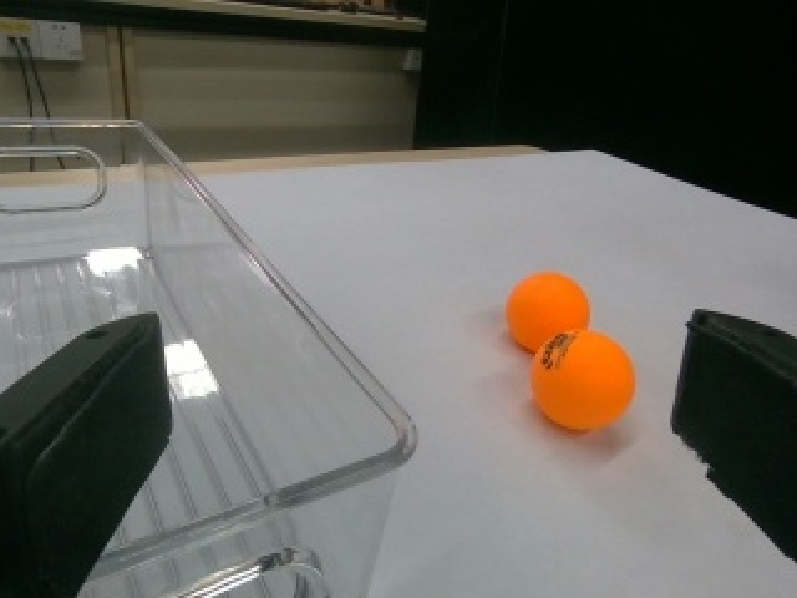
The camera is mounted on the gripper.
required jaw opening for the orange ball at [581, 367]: 38 mm.
